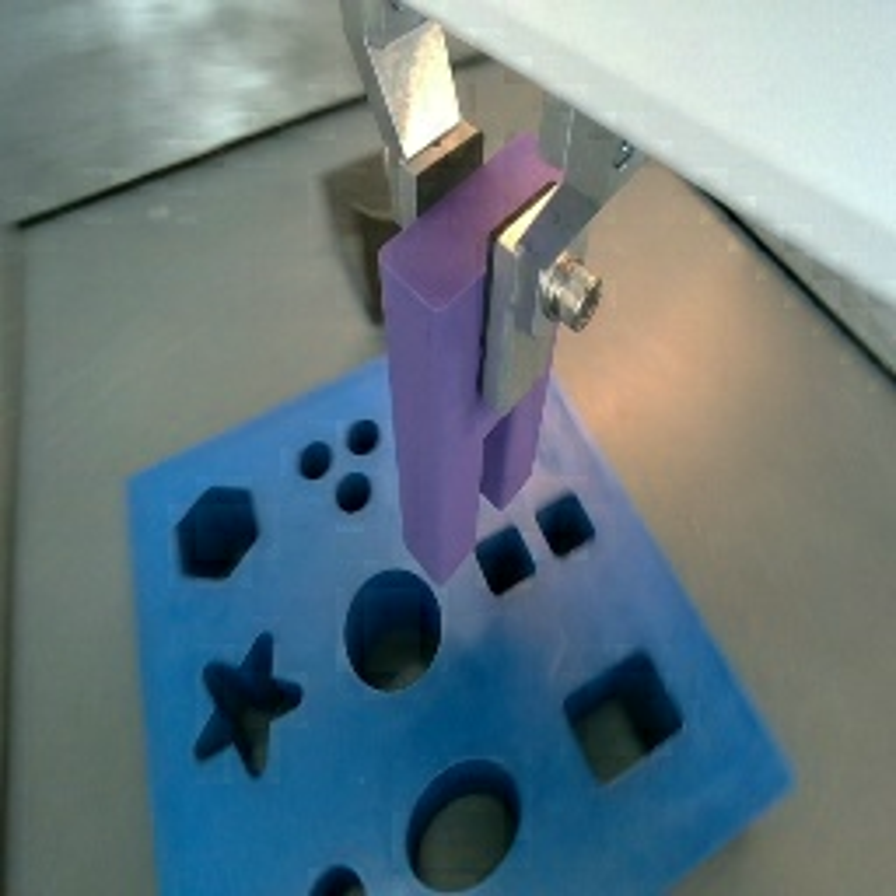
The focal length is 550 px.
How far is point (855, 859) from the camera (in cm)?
23.6
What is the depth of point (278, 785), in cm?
21.3
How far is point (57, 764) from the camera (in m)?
0.268
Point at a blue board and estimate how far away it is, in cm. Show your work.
Pixel: (316, 701)
Edges: (140, 654), (695, 613)
Apparent size = √((695 - 140)² + (654 - 613)²) = 557 px
Real size ≈ 24.4 cm
Distance = focal length · real size / apparent size = 550 · 24.4 / 557 = 24.1 cm
